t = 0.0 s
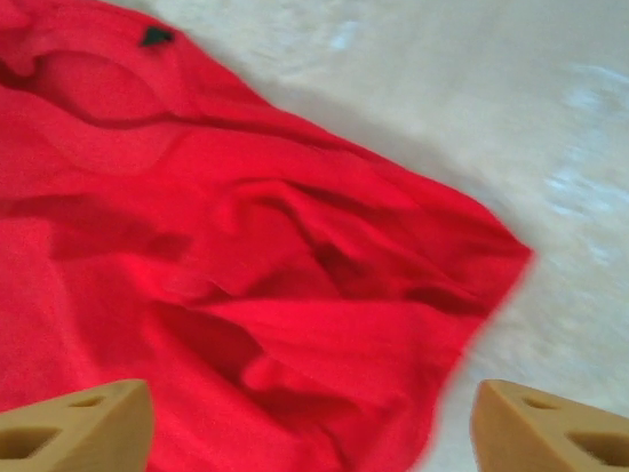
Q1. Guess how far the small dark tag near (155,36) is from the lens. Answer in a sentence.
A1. Along the camera's viewing axis, the small dark tag near (155,36) is 244mm out.

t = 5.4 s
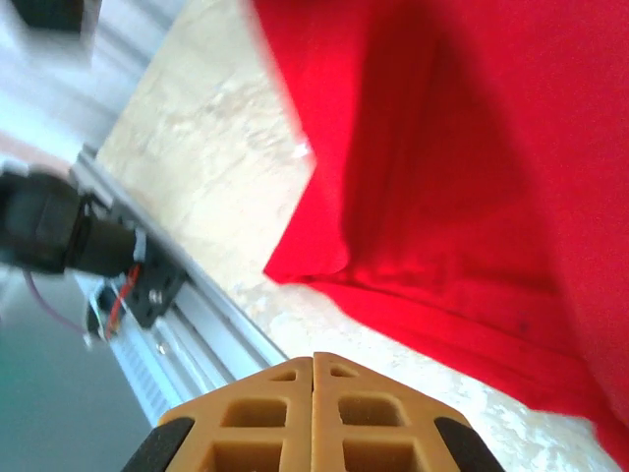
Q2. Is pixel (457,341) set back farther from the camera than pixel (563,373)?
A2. yep

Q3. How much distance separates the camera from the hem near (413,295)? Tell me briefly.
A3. The hem near (413,295) is at a depth of 238mm.

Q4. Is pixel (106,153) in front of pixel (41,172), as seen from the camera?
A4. nope

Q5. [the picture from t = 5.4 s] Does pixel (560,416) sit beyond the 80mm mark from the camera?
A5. yep

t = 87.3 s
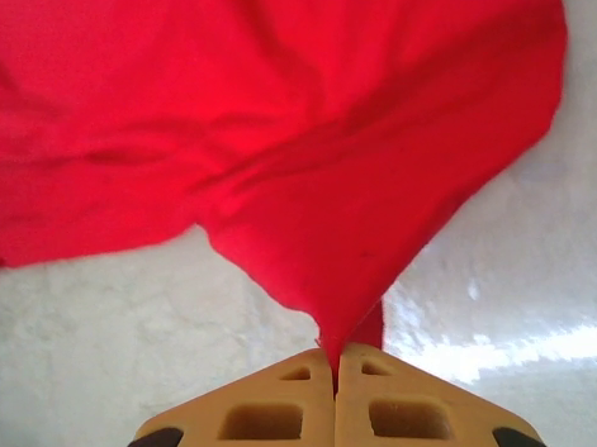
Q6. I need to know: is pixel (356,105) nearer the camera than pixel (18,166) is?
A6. yep

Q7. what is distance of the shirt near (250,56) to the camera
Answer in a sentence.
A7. In camera coordinates, the shirt near (250,56) has a depth of 263mm.

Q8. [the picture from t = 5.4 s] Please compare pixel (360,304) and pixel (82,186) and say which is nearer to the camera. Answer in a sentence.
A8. The nearer to the camera, of pixel (360,304) and pixel (82,186), is pixel (360,304).

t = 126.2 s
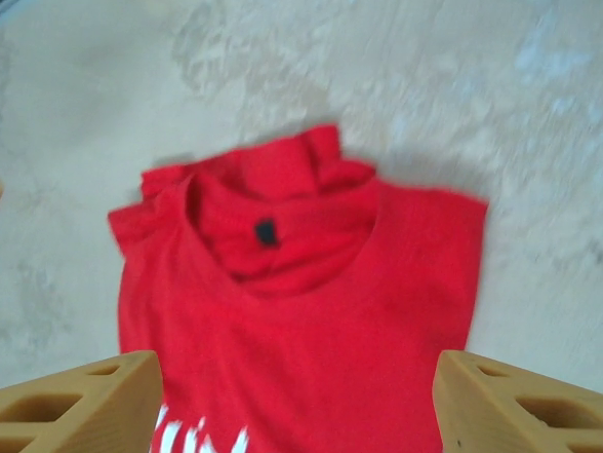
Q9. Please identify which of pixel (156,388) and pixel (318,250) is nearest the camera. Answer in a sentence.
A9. Between pixel (156,388) and pixel (318,250), the one more in the foreground is pixel (156,388).

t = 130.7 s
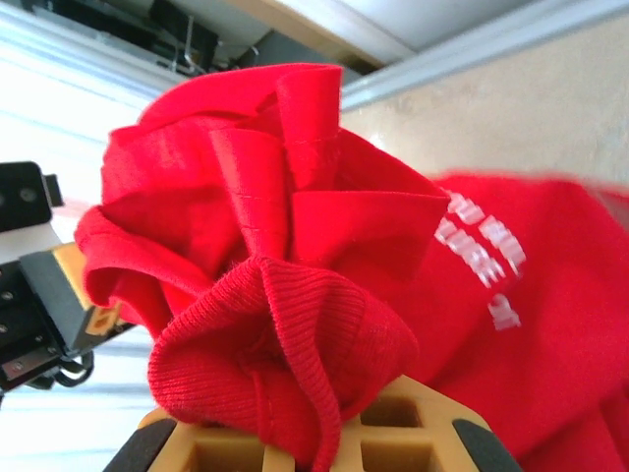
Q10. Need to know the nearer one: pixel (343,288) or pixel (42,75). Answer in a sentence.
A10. Between pixel (343,288) and pixel (42,75), the one that comes first in depth is pixel (343,288).

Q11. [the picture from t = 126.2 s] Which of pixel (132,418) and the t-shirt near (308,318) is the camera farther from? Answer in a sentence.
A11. Of pixel (132,418) and the t-shirt near (308,318), the one with the larger depth is the t-shirt near (308,318).

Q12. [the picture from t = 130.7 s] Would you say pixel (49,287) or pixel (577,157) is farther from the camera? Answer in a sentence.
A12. Of pixel (49,287) and pixel (577,157), the one with the larger depth is pixel (577,157).

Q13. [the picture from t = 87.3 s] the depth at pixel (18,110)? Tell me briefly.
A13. Pixel (18,110) has a depth from the camera of 411mm.

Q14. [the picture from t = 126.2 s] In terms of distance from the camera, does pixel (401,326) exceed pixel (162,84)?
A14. nope

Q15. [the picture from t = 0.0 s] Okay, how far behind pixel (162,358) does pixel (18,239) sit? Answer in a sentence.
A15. Seen from the camera, pixel (18,239) lies further off than pixel (162,358) by about 51mm.

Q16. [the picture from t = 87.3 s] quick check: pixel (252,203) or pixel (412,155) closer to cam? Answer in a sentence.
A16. Comparing pixel (252,203) with pixel (412,155), the nearer to the camera is pixel (412,155).

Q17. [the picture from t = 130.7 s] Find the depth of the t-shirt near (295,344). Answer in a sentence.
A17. In camera coordinates, the t-shirt near (295,344) has a depth of 55mm.

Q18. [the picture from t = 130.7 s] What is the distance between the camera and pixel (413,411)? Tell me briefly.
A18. The distance from the camera to pixel (413,411) is 67mm.

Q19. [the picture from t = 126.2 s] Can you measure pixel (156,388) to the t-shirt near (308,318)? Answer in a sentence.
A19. The distance separating pixel (156,388) and the t-shirt near (308,318) is roughly 161mm.

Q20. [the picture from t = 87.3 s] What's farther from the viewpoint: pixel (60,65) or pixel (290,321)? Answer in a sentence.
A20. Of the pair pixel (60,65) and pixel (290,321), the one farther out is pixel (60,65).

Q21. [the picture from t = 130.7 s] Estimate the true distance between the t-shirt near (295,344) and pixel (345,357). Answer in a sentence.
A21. The vector from the t-shirt near (295,344) to pixel (345,357) has a length of 11mm.

